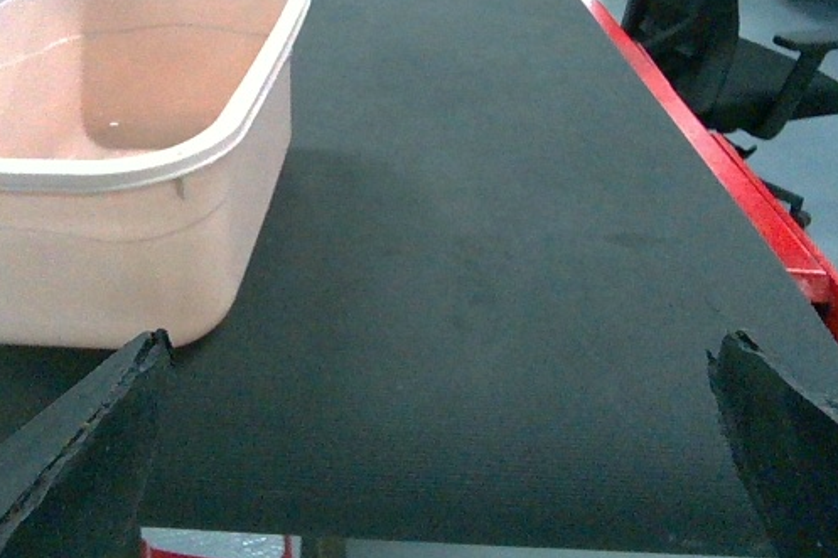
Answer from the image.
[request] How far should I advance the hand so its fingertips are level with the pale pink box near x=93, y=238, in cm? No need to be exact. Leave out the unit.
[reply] 20
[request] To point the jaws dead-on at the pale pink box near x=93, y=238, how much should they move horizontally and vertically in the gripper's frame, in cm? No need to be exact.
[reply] left 15, down 11
